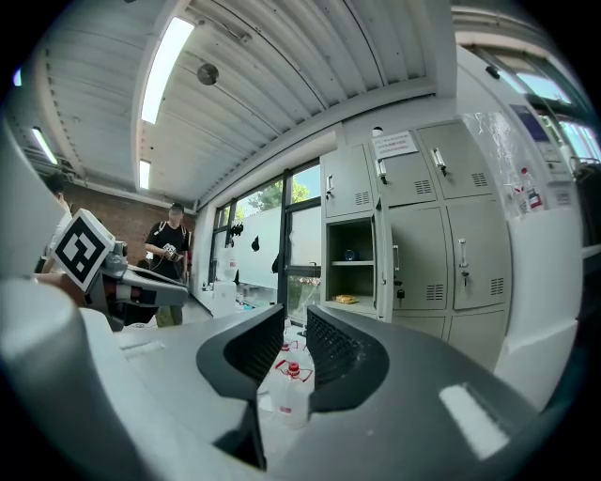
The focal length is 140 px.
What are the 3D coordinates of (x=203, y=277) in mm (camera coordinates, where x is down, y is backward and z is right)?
(1010, -3192, -2469)

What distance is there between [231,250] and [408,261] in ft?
6.100

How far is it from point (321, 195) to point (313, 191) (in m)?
1.068

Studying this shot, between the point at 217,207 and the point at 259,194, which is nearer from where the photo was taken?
the point at 259,194

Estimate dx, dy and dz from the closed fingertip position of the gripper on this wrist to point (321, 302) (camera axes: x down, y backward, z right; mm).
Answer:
(287, -599, 125)

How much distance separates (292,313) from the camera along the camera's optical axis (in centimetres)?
171.0

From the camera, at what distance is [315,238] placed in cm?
164.7

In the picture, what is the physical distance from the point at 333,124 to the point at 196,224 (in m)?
4.337

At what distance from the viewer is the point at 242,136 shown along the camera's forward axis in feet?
5.678

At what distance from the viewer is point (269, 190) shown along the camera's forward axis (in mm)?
2384

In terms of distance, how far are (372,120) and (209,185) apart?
11.484ft

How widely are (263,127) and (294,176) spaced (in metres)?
0.830

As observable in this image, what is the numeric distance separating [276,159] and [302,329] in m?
2.248

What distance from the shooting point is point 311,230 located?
1.705 metres

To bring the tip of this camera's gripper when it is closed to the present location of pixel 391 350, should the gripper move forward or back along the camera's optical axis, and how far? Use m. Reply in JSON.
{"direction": "back", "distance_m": 0.062}

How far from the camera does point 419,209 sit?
0.490m

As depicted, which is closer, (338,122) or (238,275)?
(338,122)

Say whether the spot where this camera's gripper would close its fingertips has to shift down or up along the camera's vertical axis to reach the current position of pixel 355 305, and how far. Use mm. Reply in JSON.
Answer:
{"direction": "down", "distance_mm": 265}

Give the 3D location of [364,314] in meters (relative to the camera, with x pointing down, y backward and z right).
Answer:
(0.343, -0.564, 0.297)

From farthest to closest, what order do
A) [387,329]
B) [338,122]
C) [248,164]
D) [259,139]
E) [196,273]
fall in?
[196,273], [248,164], [259,139], [338,122], [387,329]

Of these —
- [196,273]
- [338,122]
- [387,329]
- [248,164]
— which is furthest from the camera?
[196,273]

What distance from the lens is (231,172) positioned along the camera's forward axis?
2.543 meters

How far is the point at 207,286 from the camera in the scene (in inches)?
127.70

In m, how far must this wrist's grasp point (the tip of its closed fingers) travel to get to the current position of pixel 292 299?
1.794

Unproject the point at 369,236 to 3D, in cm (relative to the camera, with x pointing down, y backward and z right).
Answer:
(-1.5, -90.1, 47.5)

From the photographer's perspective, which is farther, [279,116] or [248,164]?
[248,164]

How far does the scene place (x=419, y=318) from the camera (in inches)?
16.73
